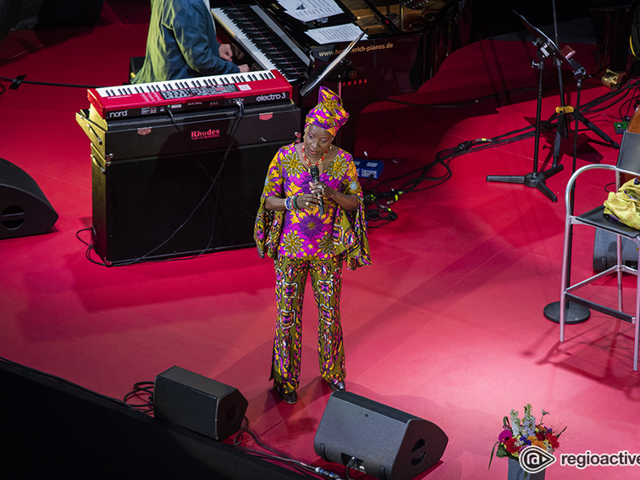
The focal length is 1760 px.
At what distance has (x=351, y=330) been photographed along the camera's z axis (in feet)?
35.1

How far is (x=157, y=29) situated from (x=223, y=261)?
1.74 meters

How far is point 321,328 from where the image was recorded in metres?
9.19

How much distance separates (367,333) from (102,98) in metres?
2.36

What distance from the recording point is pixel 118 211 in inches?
460

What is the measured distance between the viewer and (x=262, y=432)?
29.6ft

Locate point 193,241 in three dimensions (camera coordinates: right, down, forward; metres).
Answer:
(-0.88, 0.01, 12.30)

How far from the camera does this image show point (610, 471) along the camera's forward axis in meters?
8.40

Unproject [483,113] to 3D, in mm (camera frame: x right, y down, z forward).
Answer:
(1571, -1218, 16926)

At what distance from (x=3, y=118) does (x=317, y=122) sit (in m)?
8.77

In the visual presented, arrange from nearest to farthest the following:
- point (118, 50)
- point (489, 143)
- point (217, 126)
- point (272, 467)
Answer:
point (272, 467), point (217, 126), point (489, 143), point (118, 50)

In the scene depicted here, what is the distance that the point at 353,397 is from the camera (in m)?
8.42

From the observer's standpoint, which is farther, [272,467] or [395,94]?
[395,94]

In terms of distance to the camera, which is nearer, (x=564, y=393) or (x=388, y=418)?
(x=388, y=418)

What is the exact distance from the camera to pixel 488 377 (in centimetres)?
980

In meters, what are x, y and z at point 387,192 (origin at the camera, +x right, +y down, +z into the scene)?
(0.53, -0.37, 13.84)

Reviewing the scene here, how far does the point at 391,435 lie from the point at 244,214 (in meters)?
4.61

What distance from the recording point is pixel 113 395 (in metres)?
9.47

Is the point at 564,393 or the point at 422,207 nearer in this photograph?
the point at 564,393

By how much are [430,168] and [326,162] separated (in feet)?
20.7

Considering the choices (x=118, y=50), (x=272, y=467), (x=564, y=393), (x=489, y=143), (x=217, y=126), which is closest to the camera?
(x=272, y=467)

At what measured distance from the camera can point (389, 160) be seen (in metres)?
15.1

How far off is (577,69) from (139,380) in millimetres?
4171
